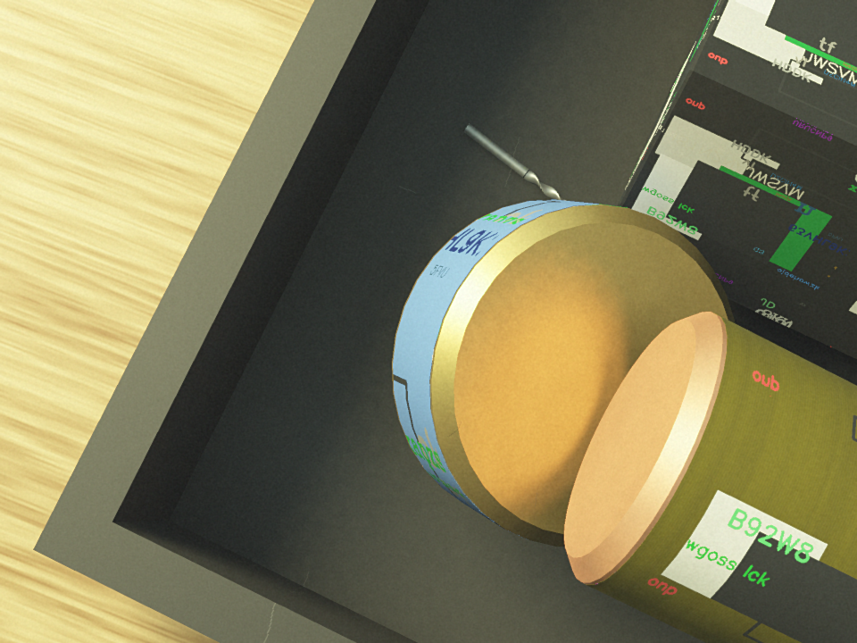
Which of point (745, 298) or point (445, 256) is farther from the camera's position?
point (745, 298)

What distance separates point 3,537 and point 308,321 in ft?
0.355

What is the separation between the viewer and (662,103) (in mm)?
418

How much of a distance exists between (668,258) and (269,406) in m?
0.130

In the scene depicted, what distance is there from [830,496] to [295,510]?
0.172 metres

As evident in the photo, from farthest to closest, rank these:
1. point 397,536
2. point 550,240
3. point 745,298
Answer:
point 397,536 → point 745,298 → point 550,240

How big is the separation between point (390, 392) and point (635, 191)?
9.6 centimetres

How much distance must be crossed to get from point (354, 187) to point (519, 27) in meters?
0.070

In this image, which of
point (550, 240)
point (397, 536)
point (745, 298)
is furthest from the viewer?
point (397, 536)

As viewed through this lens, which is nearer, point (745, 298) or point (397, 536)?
point (745, 298)

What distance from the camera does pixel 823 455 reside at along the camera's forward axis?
0.281 metres

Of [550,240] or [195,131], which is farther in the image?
[195,131]

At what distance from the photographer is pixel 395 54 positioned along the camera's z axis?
40.9cm

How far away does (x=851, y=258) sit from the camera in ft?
1.138

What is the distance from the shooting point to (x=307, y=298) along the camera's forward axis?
1.345 ft

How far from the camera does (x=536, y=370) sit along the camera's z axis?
332 mm

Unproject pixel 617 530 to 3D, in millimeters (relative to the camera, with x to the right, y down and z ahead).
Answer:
(39, 43, 285)

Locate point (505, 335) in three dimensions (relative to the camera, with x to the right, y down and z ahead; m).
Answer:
(0.018, 0.003, 0.328)

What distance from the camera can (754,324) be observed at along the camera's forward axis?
40.8 centimetres

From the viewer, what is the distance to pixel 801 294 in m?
0.364

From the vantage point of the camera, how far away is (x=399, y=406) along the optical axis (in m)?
0.350

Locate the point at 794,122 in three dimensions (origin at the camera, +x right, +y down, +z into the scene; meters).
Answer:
(0.084, -0.046, 0.321)

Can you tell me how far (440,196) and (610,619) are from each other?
0.433 feet
